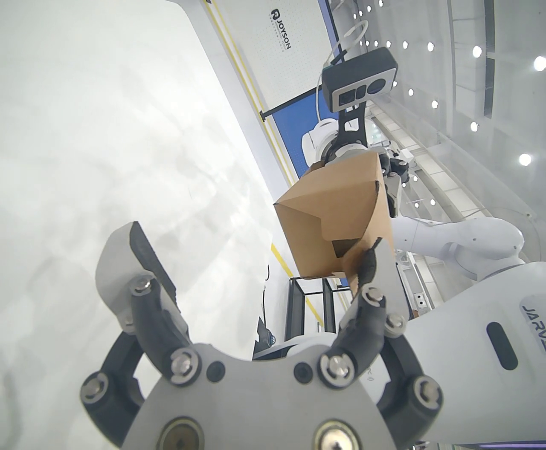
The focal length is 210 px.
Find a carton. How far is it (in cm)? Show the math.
Location: (334, 213)
Edge pixels: (286, 238), (389, 216)
Size in the image = sqrt((389 - 286)^2 + (238 - 216)^2) = 105 px
Physical size ≈ 7.3 cm
Depth = focal length * physical size / size in the image = 210 * 7.3 / 105 = 14.6 cm
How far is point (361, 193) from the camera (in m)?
0.128
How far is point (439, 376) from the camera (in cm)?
30.6
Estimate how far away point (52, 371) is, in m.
0.136
